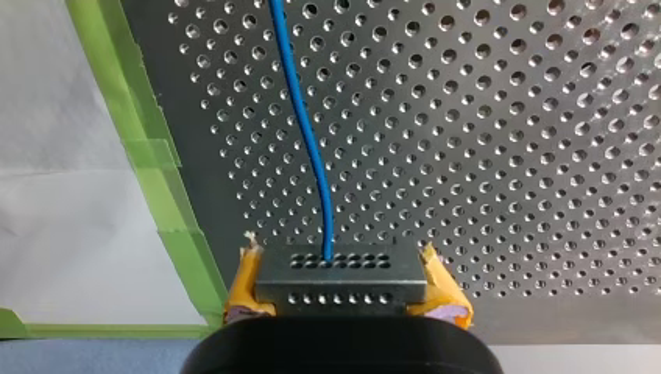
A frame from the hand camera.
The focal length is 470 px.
**Question:** Let me know the depth of the spot at (562, 95). I need it in inches. Roughly is fine. Format: JSON
**Answer:** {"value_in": 12}

**Question:** What depth would a depth sensor at the camera report for the spot at (148, 128)? I need it in inches. Roughly is fine. Format: JSON
**Answer:** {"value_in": 14}

**Question:** What's the camera's distance to the spot at (543, 248)? I need it in inches. Roughly is fine. Format: JSON
**Answer:** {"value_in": 15}

**Question:** depth of the spot at (625, 223)
I need it in inches. Roughly is fine. Format: JSON
**Answer:** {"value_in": 13}

**Question:** Estimate the distance that separates the spot at (562, 95) and the spot at (509, 194). I need it in inches. Roughly is fine. Format: JSON
**Answer:** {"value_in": 3}

**Question:** Say the depth of the spot at (537, 223). I need it in inches. Roughly is fine. Format: JSON
**Answer:** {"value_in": 14}

**Question:** Camera distance of the spot at (463, 127)? I need it in inches. Roughly is fine. Format: JSON
**Answer:** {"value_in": 12}

